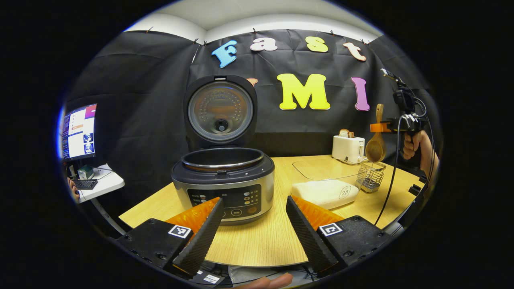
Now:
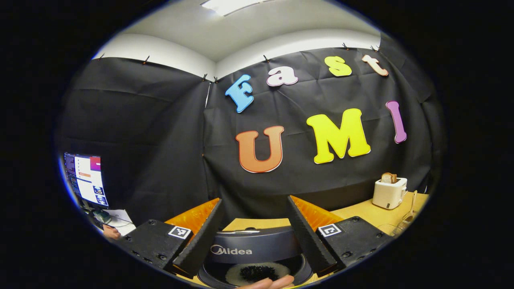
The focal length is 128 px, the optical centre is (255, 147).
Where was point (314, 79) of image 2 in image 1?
[291, 49]
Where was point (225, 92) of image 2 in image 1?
[211, 52]
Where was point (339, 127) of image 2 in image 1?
[303, 85]
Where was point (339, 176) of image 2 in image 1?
[300, 122]
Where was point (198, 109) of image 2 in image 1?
[185, 64]
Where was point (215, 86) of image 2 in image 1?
[204, 48]
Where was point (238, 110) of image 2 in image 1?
[221, 66]
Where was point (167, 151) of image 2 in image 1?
[155, 98]
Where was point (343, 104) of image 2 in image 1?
[312, 70]
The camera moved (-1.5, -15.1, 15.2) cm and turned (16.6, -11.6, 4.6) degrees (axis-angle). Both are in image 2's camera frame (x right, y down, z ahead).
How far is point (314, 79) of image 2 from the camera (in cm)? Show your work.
Match in image 1: (291, 49)
Lens distortion: too large to triangulate
Estimated depth ≈ 62.8 cm
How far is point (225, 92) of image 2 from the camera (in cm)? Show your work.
Match in image 1: (211, 52)
Lens distortion: too large to triangulate
Estimated depth ≈ 90.4 cm
